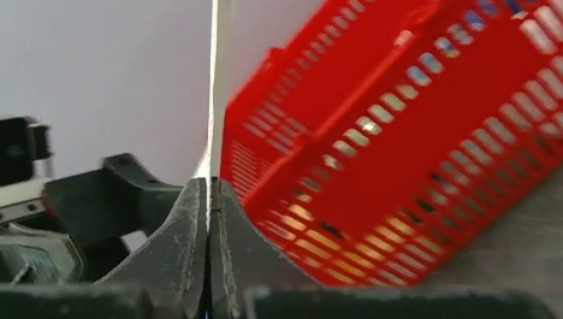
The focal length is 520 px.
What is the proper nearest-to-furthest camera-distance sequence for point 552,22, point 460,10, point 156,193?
point 156,193
point 460,10
point 552,22

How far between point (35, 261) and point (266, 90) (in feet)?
1.954

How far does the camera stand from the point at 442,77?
0.484 meters

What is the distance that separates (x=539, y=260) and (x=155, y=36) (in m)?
0.546

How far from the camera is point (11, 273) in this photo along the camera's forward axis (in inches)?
8.57

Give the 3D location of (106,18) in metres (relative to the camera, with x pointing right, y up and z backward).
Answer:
(-0.250, 0.201, -0.706)

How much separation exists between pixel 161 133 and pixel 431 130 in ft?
1.346

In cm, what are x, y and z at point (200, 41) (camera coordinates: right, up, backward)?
(-12.2, 17.6, -75.8)

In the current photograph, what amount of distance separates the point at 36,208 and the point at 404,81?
329 millimetres

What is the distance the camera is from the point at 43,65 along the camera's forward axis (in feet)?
2.266

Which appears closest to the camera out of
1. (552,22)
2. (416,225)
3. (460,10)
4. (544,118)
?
(460,10)

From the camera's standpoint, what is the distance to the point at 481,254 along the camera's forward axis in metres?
0.581

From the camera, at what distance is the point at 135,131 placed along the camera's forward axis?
75.3cm

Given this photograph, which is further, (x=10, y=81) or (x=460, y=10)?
(x=10, y=81)

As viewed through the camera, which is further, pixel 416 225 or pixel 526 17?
pixel 416 225

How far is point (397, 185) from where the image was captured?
53.9 centimetres

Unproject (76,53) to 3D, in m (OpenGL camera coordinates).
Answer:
(-0.293, 0.151, -0.702)

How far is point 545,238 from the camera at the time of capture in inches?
21.08

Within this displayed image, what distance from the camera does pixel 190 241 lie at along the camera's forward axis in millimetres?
96

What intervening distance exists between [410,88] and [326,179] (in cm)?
11.7

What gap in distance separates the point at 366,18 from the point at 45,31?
1.479 feet

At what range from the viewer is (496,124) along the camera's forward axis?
529mm

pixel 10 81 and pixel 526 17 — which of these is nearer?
pixel 526 17
